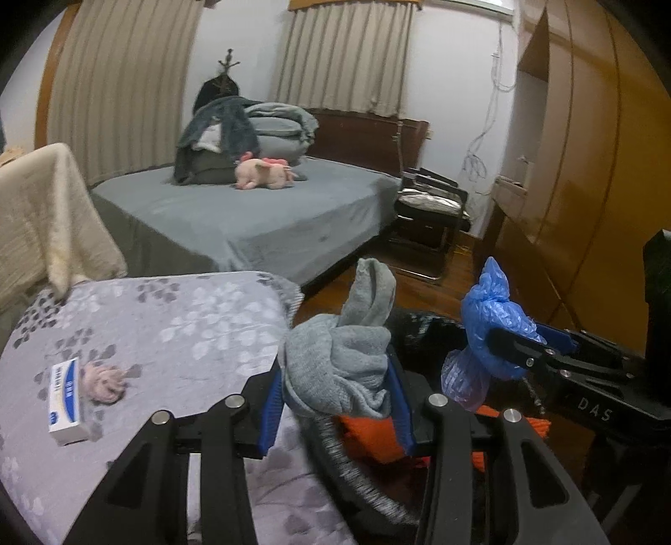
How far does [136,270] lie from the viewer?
96.2 centimetres

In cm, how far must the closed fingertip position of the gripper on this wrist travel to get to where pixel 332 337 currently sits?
2.8

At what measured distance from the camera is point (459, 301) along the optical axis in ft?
4.77

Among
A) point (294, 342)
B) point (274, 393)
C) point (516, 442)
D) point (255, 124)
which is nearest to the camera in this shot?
point (516, 442)

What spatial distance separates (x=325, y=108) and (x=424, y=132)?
104.0 cm

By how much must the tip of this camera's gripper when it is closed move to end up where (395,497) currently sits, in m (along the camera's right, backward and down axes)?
(0.052, -0.029, 0.146)

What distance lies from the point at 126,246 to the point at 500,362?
1.42 metres

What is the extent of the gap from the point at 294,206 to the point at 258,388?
96.6cm

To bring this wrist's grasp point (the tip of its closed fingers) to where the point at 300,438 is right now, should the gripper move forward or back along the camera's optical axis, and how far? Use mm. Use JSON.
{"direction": "forward", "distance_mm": 90}

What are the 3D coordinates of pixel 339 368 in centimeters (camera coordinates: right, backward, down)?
(0.2, -9.9, 3.3)

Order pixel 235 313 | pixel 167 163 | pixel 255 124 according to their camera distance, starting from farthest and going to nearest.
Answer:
1. pixel 167 163
2. pixel 255 124
3. pixel 235 313

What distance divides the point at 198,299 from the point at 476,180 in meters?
2.38

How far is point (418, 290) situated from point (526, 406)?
48.81 inches

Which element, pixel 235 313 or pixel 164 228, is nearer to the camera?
pixel 235 313

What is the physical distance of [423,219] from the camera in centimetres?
140.9

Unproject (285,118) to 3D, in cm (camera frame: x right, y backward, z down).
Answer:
(-28.5, -123.3, -95.9)

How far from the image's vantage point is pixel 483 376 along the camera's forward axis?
0.15m

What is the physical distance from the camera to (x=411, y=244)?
1967 mm

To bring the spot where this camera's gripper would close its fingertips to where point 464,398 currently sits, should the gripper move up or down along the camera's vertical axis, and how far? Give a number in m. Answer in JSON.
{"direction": "down", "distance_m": 0.045}

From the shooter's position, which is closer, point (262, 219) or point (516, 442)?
point (516, 442)

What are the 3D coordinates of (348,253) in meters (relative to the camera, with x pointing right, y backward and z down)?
(0.071, -1.380, -0.171)

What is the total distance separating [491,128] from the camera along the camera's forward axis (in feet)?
5.48

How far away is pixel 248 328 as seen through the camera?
0.34m

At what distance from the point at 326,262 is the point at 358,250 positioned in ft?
1.17

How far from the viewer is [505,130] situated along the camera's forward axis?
1616 millimetres

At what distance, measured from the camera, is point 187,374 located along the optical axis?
10.24 inches

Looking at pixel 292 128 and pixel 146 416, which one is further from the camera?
pixel 292 128
